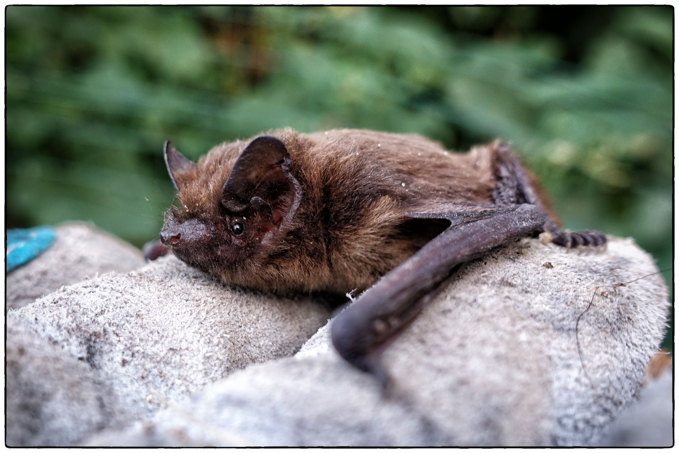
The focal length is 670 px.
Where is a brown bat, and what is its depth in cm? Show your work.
Location: (352, 220)
Opposite edges: (165, 217), (603, 237)
Apparent span = √((603 - 165)² + (237 - 217)²) = 438 px
Physical span ≈ 6.5 cm
Depth = focal length × physical span / apparent span = 670 × 6.5 / 438 = 9.9 cm
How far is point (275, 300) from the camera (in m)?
0.105
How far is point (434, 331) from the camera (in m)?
0.084
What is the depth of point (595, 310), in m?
0.087
